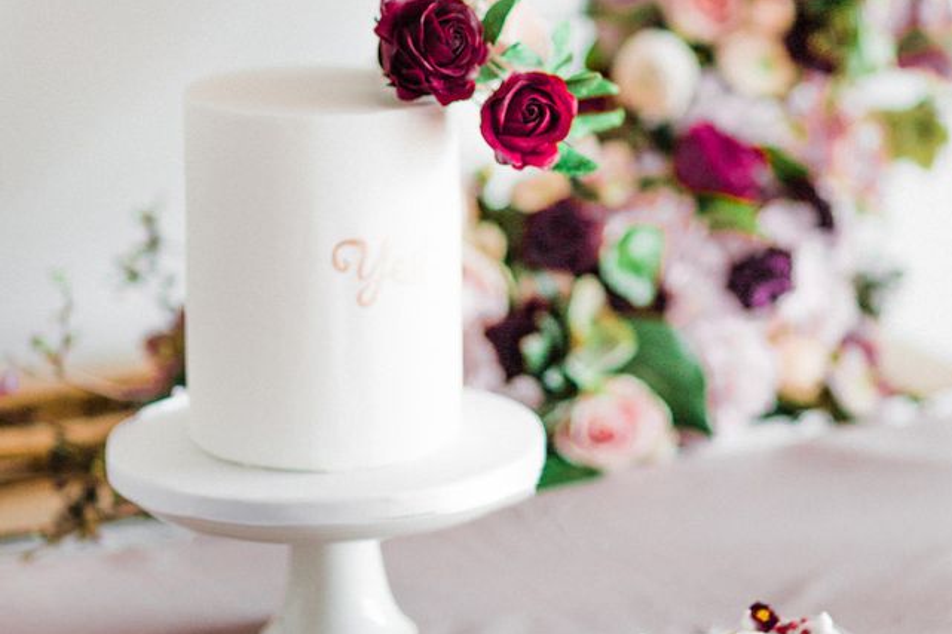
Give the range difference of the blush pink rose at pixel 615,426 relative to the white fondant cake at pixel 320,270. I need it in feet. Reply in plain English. Something like 1.5 ft.
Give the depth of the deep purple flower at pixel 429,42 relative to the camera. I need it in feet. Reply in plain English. The deep purple flower at pixel 429,42 sits about 4.7 ft away.
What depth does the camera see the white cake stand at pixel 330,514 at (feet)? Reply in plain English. 4.7 ft from the camera.
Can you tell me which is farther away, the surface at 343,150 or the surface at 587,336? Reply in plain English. The surface at 587,336.
